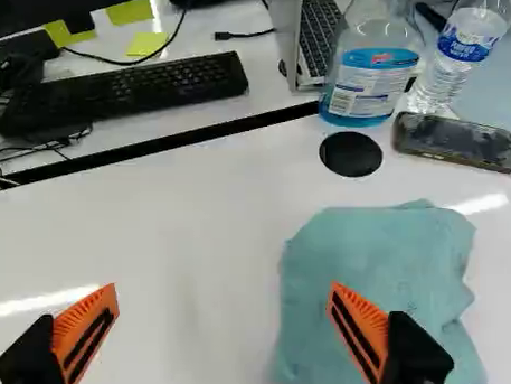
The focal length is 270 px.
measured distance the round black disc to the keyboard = 39 centimeters
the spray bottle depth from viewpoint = 34 centimeters
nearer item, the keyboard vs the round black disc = The round black disc
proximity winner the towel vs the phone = The towel
